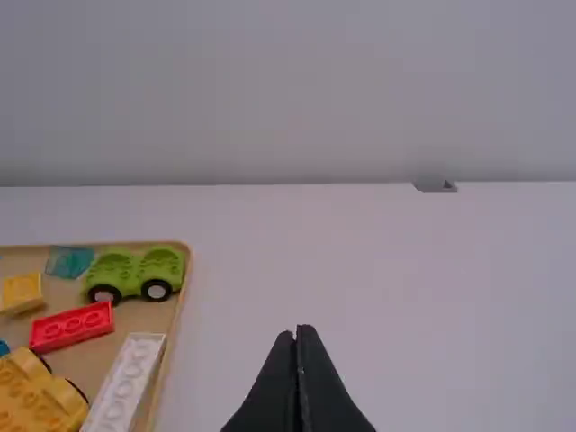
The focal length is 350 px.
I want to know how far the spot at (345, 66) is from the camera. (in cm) 50.1cm.
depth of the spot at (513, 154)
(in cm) 58.9cm.
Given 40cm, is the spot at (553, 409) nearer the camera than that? Yes.
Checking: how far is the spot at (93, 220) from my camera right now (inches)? 18.6in.
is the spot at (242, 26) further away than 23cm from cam Yes.
